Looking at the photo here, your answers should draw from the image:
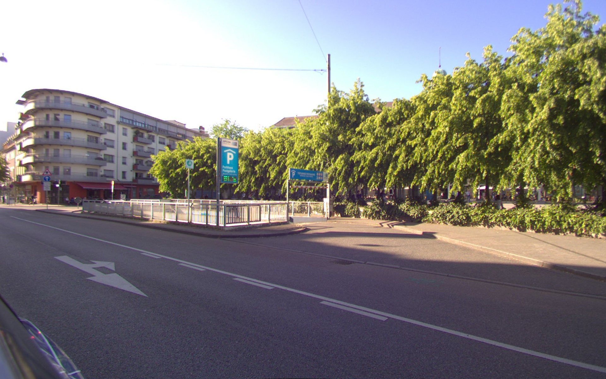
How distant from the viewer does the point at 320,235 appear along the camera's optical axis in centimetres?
1262

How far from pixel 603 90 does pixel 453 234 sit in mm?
6048

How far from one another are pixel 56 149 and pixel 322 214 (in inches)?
2000

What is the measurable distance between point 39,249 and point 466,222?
1578 cm

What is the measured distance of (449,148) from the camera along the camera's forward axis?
13.7 metres

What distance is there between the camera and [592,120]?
999 centimetres

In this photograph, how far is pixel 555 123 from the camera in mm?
10522

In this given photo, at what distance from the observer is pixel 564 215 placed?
11.2 m

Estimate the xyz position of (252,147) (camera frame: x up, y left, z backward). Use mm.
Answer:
(3523, 4082, -28001)

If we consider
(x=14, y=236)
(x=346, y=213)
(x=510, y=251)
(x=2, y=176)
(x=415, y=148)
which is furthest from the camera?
(x=2, y=176)

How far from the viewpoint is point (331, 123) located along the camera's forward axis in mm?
19922

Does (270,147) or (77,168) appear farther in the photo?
(77,168)

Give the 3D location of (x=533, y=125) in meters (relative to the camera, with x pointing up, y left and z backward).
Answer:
(1.97, -7.66, -10.23)

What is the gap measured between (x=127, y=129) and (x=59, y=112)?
12527 mm

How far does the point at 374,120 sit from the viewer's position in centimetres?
1809

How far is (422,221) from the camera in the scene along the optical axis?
15.9 meters

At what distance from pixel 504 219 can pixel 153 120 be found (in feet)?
233

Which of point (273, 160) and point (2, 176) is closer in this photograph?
point (273, 160)

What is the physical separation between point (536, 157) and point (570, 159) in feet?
4.25

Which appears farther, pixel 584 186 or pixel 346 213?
pixel 346 213

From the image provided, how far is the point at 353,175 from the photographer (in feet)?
61.9

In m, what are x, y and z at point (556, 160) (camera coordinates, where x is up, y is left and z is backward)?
(0.95, -9.09, -11.09)

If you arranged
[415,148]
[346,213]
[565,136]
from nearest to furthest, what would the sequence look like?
[565,136]
[415,148]
[346,213]
